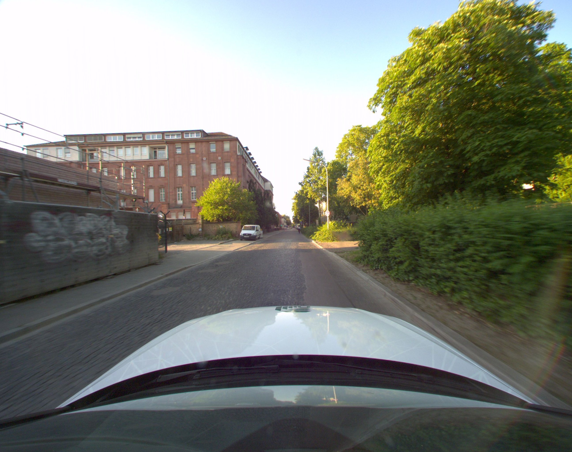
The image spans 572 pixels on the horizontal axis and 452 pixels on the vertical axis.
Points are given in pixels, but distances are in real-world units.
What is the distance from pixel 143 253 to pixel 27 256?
366 centimetres

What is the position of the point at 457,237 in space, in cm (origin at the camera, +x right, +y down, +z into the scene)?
(290, 22, 372)

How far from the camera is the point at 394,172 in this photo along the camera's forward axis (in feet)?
35.0

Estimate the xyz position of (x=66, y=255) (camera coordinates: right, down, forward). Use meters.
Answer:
(-5.75, 0.78, 5.50)

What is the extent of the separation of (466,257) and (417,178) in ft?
25.4

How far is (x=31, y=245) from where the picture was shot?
15.8 feet

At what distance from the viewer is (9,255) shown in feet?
14.4

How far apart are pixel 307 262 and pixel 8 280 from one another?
770cm

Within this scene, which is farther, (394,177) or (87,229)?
(394,177)

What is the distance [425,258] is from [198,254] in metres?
11.6

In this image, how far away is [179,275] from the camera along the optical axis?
289 inches

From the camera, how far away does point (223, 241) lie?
24.0 metres

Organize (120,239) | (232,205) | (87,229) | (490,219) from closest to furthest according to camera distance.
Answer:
(490,219), (87,229), (120,239), (232,205)

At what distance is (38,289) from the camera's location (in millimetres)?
4887

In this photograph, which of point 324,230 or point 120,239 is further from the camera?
point 324,230

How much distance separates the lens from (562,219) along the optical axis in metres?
2.56

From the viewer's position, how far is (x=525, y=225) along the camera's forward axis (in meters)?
2.95

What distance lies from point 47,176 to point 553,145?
21.3 metres

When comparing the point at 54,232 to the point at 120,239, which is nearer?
the point at 54,232

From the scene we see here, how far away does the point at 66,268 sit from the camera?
5539mm

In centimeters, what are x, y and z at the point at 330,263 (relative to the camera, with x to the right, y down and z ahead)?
(161, 150, 847)

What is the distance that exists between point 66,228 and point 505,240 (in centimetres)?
908

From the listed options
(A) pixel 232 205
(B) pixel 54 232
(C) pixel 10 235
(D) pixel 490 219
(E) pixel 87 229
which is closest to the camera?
(D) pixel 490 219
